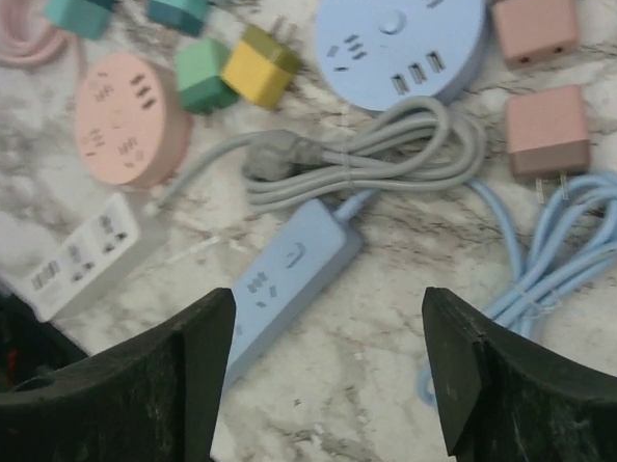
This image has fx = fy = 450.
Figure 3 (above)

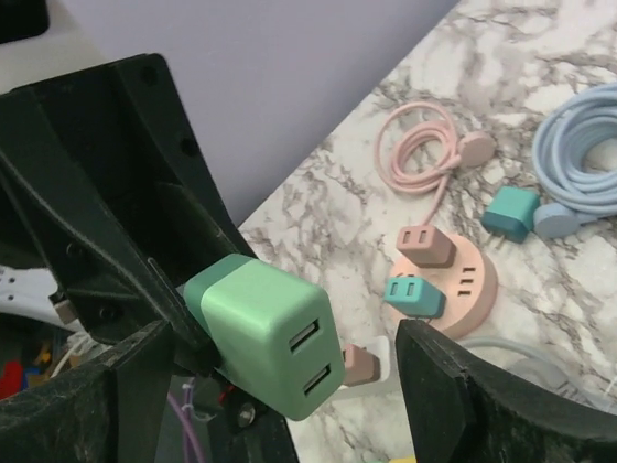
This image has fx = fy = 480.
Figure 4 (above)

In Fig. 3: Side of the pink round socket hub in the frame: left.
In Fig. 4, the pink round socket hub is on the right.
